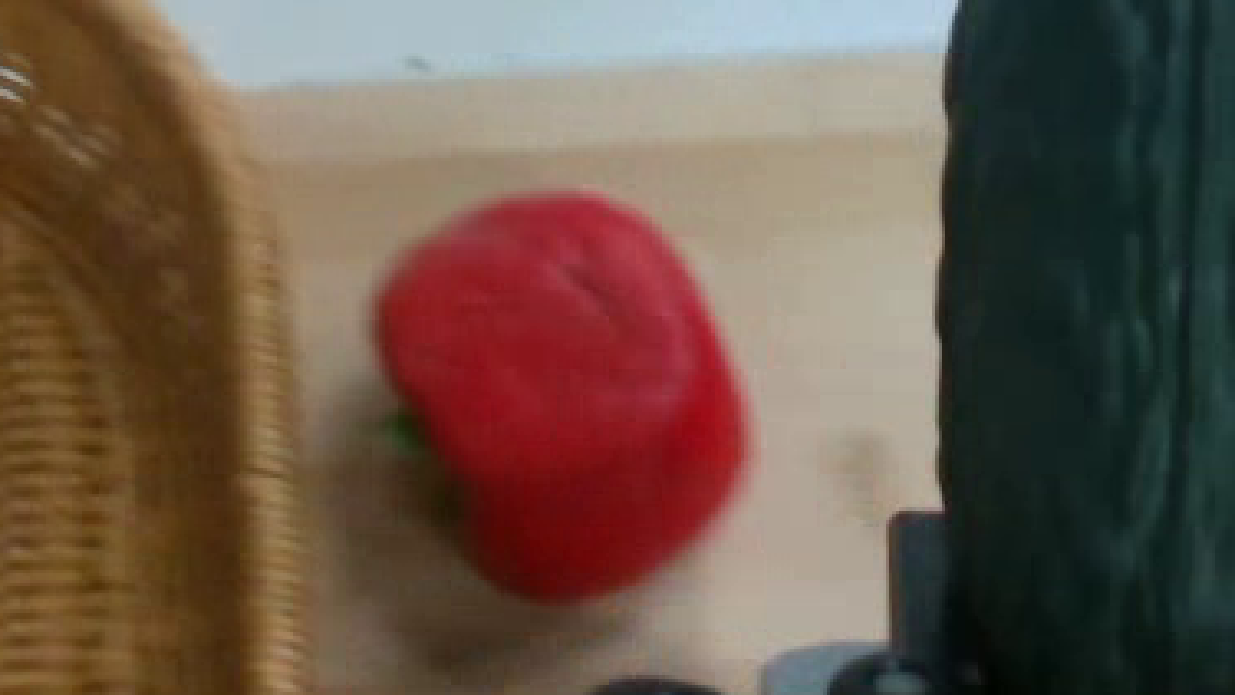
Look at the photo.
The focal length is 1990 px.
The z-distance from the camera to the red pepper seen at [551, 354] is 14.7 inches.
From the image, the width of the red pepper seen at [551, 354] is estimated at 2.3 inches.
